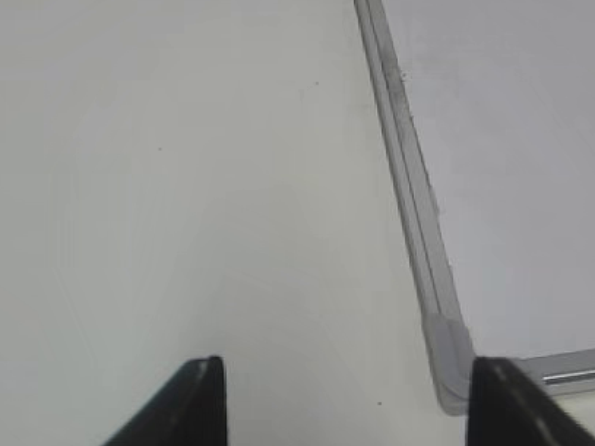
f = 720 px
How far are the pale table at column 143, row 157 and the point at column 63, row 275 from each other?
9.6 centimetres

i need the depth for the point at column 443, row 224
39.9 centimetres

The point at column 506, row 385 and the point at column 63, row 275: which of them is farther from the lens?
The point at column 63, row 275

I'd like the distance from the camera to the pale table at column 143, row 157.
47.3 centimetres

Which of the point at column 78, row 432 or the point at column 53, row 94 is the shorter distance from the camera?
The point at column 78, row 432

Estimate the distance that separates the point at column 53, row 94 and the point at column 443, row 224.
30.1 centimetres

